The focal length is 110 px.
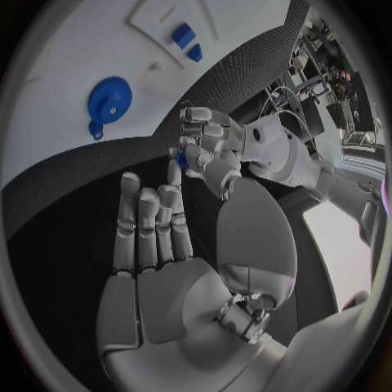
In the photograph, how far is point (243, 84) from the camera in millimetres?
276

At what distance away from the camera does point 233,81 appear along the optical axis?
9.36 inches

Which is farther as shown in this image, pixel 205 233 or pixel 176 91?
pixel 205 233

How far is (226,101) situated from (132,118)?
13.67 inches

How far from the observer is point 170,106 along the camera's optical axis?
214mm

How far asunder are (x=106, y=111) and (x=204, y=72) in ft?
0.599

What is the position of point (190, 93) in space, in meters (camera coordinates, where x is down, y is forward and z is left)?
(-0.185, 0.209, 0.007)

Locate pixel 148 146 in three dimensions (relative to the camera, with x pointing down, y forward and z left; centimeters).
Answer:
(-12.6, 32.5, 14.4)

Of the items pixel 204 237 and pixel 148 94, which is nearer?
pixel 148 94

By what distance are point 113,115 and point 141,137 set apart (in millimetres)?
151

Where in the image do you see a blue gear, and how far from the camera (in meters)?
[108,101], 0.088 meters

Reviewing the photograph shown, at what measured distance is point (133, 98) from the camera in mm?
131

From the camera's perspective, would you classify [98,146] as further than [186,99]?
No

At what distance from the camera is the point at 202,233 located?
3.243ft

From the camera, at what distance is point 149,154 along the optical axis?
0.381m

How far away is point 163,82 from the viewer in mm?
138

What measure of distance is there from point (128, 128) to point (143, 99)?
63 mm

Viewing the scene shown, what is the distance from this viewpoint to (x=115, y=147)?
0.669ft

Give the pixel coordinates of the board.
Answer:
[57,74]
